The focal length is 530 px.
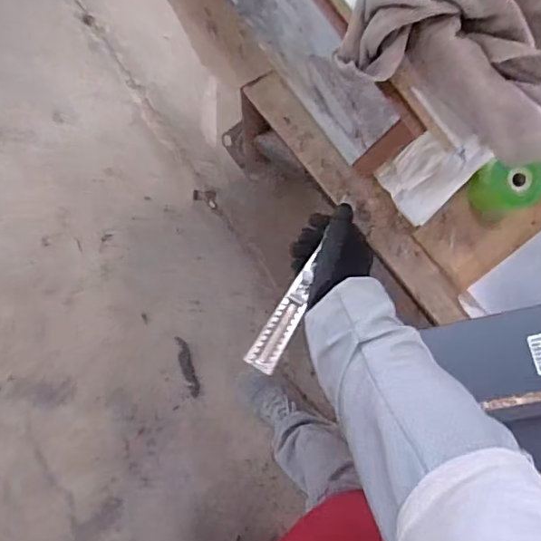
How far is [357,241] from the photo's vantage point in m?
0.55

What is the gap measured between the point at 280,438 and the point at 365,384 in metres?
0.73

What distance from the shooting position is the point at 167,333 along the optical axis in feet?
3.84

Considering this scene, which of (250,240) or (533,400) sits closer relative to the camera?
(533,400)

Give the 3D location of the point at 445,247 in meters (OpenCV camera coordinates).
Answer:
(0.194, -0.022, 0.615)

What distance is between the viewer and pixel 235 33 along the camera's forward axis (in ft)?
1.99

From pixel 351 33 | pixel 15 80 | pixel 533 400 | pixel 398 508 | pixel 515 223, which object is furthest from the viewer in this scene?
pixel 15 80

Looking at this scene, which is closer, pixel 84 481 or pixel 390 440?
pixel 390 440

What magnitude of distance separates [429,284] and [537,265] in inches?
4.69

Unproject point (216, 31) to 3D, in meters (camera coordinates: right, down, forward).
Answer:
(-0.062, -0.261, 0.610)

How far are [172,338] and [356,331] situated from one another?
0.81m

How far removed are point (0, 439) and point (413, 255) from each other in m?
1.04

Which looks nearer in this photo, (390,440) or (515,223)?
(390,440)

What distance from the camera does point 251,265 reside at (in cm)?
117.1

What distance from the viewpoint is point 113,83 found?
1167mm

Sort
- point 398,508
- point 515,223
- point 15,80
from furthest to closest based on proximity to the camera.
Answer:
point 15,80 → point 515,223 → point 398,508

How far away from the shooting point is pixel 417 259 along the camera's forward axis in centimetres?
61.8

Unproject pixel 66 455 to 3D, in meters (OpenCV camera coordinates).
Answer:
(-0.472, 0.430, 1.178)

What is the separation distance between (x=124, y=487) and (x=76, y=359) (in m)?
0.32

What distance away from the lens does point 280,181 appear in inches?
44.60

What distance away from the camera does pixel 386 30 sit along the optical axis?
1.185 feet

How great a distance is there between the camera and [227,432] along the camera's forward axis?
1.18 meters

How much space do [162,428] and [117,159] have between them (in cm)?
60.2
